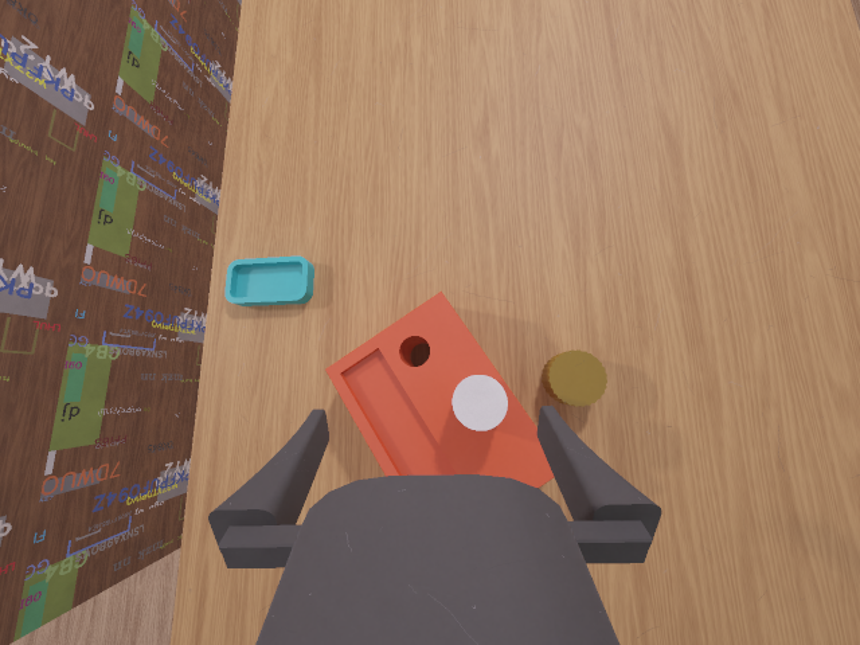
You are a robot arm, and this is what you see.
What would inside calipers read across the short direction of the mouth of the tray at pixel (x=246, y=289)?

approximately 3.2 centimeters

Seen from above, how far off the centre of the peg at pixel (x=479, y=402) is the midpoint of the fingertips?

approximately 2.1 centimeters

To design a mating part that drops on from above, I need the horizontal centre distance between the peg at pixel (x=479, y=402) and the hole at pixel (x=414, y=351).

approximately 5.6 centimeters

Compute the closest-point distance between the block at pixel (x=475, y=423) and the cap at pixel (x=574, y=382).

approximately 2.6 centimeters

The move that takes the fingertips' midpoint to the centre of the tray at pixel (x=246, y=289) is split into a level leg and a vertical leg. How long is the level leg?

approximately 19.9 centimeters

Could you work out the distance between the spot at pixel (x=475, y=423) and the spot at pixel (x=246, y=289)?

approximately 24.7 centimeters

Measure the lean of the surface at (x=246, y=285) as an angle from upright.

approximately 90 degrees

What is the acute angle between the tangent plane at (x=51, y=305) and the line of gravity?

approximately 0 degrees

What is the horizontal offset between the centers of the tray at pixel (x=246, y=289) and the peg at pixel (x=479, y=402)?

approximately 21.5 centimeters

